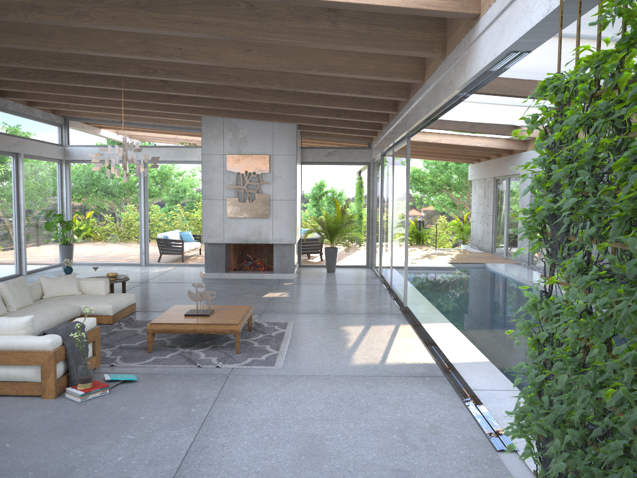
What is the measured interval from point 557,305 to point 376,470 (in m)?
1.67

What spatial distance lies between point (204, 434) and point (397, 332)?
371cm

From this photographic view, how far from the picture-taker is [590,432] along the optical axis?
233cm

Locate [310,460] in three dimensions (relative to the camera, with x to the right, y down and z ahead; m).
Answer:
(-0.06, 1.49, 3.69)

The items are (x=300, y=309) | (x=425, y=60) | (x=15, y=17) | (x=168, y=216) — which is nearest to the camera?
(x=15, y=17)

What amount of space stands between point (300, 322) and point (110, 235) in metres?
8.23

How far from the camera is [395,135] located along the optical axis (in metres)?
9.17

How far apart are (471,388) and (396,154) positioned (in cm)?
580

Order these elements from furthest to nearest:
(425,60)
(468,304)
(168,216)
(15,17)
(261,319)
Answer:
(168,216)
(468,304)
(261,319)
(425,60)
(15,17)

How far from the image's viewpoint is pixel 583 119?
2368 mm

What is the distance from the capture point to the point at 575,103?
2501mm

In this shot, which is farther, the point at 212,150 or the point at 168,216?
the point at 168,216

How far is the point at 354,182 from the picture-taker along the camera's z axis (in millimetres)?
13984

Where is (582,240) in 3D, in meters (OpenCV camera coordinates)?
(1.17, 0.01, 2.45)

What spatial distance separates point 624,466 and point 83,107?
12605 millimetres

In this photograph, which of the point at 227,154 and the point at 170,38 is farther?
the point at 227,154

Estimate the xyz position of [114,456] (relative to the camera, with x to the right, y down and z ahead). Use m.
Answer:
(-1.38, 1.47, 3.73)

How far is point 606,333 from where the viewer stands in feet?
7.24

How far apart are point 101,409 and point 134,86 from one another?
5869mm

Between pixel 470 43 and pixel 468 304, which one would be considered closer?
pixel 470 43

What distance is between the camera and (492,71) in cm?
422

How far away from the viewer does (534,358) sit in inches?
114

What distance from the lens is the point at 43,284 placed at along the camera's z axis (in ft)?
25.9
